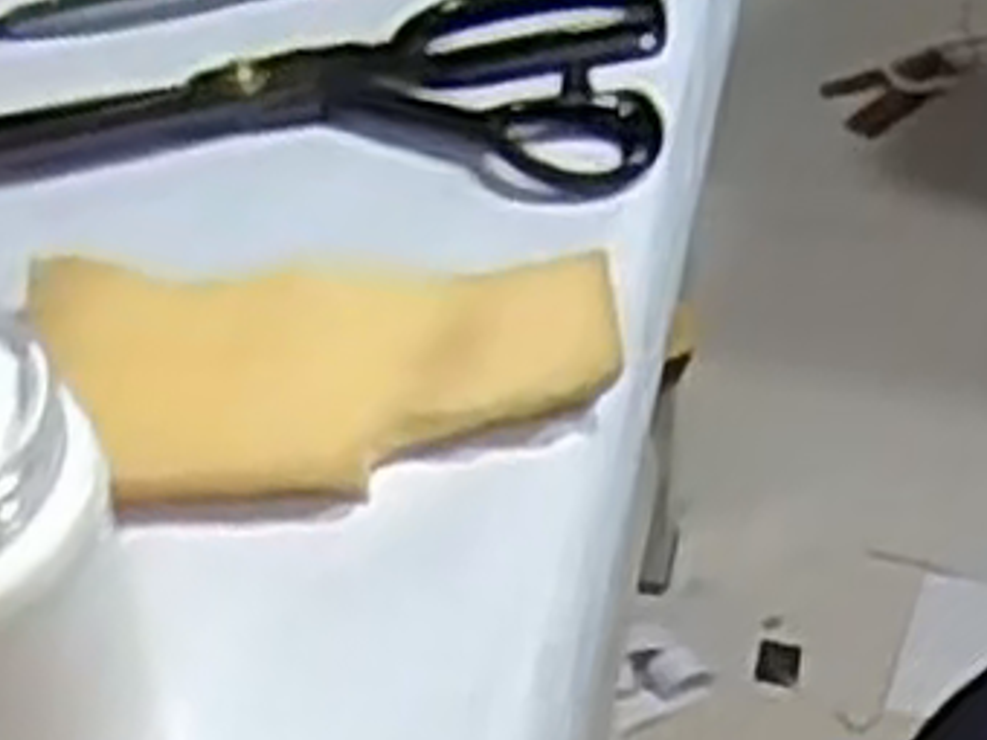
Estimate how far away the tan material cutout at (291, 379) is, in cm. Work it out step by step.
Edges: (54, 368), (623, 364)
True size ≈ 15.2 cm
Size in pixels = √((623 − 54)² + (368 − 364)²) = 569 px
Focal length ≈ 2160 px
Depth = focal length × true size ÷ size in pixels = 2160 × 15.2 ÷ 569 = 57.7 cm
